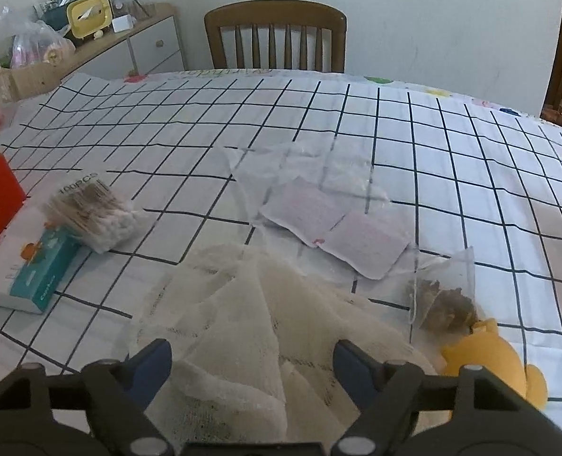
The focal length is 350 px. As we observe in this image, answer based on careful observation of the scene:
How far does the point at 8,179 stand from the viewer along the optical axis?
0.279 meters

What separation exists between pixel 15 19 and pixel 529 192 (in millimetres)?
956

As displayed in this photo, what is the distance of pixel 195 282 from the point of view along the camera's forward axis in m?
0.218

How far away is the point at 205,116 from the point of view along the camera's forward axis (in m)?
0.384

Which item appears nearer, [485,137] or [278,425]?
[278,425]

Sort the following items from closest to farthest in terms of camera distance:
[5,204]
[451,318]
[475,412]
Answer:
[475,412], [451,318], [5,204]

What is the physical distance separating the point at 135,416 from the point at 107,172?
0.313 metres

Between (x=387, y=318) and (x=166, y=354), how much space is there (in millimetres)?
127

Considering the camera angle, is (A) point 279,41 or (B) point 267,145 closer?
(B) point 267,145

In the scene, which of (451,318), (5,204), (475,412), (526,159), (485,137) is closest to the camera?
(475,412)

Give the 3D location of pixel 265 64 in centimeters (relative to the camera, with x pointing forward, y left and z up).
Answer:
(105.7, 4.1, 53.2)

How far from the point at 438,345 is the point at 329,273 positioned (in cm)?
8.0

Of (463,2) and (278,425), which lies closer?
(278,425)

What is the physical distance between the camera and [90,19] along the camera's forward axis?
79.0cm

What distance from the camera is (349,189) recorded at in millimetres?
275

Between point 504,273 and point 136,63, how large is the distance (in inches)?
38.85

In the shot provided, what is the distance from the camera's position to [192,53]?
3.667 ft

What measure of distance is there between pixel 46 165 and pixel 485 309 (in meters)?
0.458

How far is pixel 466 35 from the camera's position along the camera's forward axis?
0.877 metres

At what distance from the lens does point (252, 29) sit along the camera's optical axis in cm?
98.3

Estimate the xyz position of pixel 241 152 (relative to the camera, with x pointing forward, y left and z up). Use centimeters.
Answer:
(32.3, 3.6, 7.1)

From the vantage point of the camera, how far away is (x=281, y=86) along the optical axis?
43.2cm

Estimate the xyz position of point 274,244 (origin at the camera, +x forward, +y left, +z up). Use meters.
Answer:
(0.238, 0.005, -0.011)
